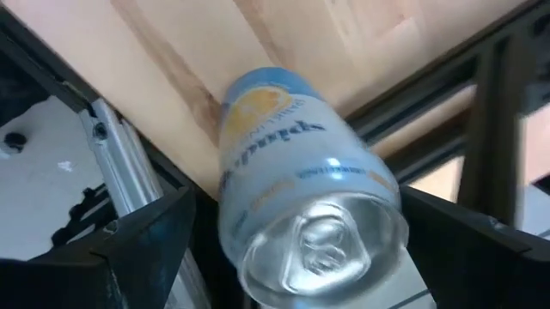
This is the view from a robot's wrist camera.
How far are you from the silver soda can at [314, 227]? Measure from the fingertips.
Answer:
approximately 1.7 cm
